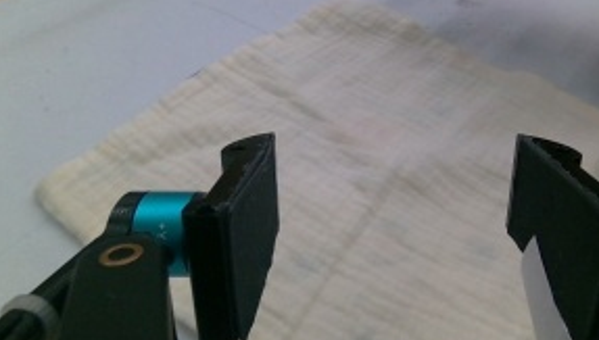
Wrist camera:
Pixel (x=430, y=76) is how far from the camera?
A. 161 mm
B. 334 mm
B
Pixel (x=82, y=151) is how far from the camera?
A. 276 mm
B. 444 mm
A
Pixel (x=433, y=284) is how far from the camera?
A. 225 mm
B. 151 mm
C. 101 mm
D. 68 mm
A
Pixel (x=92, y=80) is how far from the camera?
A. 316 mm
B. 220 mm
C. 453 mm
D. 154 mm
A
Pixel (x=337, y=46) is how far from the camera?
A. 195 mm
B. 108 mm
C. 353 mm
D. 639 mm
C
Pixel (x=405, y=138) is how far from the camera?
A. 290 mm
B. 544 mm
A
